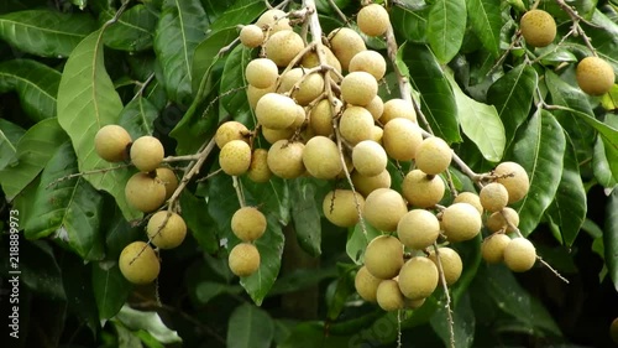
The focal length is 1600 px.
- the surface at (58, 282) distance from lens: 50.8 inches
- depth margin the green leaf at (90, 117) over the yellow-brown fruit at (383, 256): 8.7 inches
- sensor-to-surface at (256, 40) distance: 37.7 inches
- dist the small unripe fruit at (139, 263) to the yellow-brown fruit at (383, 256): 7.5 inches
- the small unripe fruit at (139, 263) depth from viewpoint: 39.1 inches
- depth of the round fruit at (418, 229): 33.3 inches
